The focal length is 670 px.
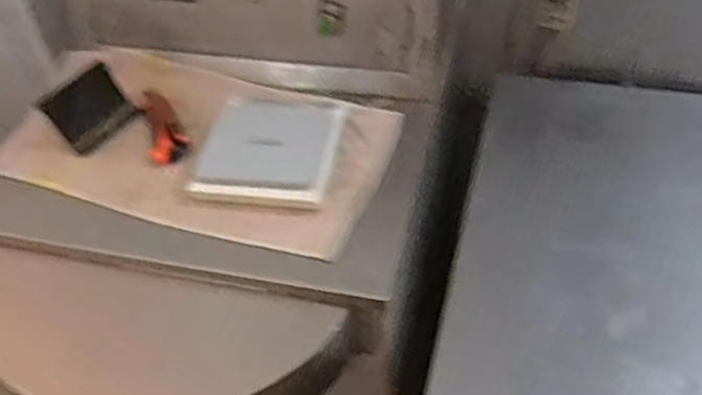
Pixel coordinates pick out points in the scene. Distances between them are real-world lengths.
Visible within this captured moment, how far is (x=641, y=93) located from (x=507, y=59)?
0.222 m

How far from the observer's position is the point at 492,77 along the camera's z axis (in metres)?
1.153

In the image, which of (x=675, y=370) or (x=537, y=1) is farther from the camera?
(x=537, y=1)

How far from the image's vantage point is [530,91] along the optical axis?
1.147m

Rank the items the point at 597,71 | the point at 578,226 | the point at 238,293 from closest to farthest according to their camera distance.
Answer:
the point at 238,293 → the point at 578,226 → the point at 597,71

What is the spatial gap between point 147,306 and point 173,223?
9.4 cm

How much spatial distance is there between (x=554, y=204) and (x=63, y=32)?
2.489 ft

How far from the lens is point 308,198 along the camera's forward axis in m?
0.722

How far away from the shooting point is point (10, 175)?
0.803m

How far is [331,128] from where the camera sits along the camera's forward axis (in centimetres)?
80.0

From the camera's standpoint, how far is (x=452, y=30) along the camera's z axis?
1097 mm

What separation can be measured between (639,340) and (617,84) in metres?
0.501

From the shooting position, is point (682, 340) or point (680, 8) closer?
point (682, 340)

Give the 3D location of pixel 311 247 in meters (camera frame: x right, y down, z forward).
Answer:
(-0.041, 0.052, 0.696)

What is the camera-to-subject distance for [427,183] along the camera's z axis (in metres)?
0.838

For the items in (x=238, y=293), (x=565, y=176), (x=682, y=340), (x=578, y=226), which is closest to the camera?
(x=238, y=293)

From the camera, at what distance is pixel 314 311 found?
2.197 ft

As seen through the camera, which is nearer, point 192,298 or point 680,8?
point 192,298

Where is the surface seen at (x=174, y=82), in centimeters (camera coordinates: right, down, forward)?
(-24.0, -15.8, 91.5)

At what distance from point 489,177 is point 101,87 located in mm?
562

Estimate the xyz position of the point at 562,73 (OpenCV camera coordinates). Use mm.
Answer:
(362, -212, 1148)

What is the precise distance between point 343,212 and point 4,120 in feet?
2.889

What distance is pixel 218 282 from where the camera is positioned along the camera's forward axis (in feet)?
2.309
